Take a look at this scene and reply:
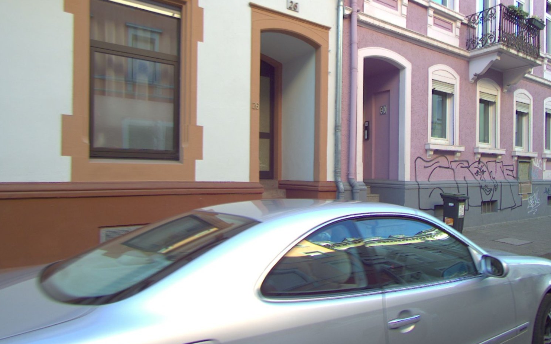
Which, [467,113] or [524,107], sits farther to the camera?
[524,107]

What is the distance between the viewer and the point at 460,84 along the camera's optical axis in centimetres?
920

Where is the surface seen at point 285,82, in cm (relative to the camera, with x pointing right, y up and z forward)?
(21, 181, 770)

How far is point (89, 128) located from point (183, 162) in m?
1.27

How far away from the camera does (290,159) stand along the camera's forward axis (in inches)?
298

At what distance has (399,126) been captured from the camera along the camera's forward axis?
8028 millimetres

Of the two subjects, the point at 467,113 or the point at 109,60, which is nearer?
the point at 109,60

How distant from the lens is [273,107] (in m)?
7.87

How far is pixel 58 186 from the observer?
14.9 ft

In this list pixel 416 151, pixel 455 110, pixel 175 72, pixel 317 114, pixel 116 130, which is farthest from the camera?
pixel 455 110

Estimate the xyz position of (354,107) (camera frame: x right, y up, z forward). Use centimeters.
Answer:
(156, 122, 713)

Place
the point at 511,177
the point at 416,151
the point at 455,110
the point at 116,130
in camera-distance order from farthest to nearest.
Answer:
the point at 511,177, the point at 455,110, the point at 416,151, the point at 116,130

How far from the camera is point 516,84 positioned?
424 inches

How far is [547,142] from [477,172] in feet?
17.0

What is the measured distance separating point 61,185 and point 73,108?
92 centimetres

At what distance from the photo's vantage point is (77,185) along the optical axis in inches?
184

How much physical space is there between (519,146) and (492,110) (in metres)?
2.16

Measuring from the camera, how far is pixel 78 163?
4.74m

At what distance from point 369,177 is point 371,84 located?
219cm

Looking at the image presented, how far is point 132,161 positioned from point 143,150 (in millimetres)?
376

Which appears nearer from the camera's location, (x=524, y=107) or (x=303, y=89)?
(x=303, y=89)

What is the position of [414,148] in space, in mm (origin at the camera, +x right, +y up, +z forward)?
(3171, 500, 8157)

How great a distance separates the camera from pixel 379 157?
8.70 m
